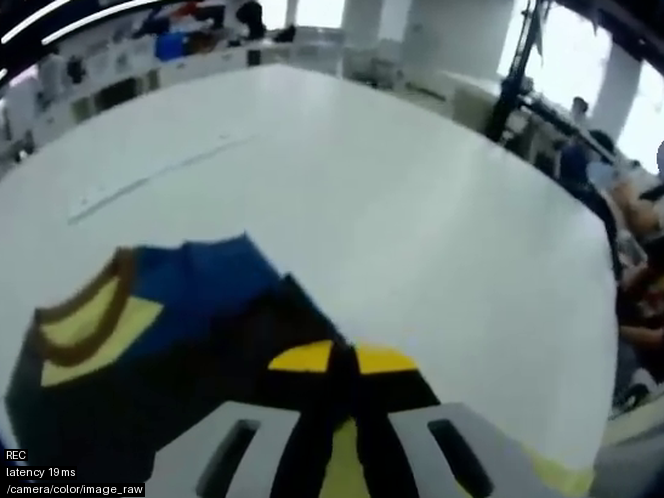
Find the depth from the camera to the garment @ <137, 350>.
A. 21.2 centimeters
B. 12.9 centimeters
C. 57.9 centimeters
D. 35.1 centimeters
B
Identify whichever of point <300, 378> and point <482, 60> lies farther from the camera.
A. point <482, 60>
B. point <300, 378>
A
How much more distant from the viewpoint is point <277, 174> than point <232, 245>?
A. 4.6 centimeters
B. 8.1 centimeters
B
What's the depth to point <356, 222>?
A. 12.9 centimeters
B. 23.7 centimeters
B
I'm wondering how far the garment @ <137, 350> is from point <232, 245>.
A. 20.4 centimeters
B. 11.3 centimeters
B
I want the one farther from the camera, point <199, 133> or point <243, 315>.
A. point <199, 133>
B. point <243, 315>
A
